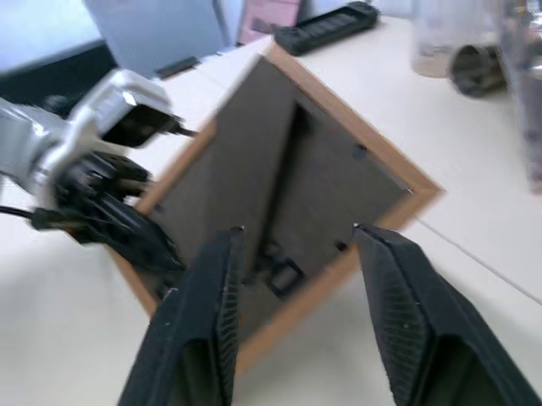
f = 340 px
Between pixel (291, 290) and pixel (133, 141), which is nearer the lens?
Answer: Pixel (291, 290).
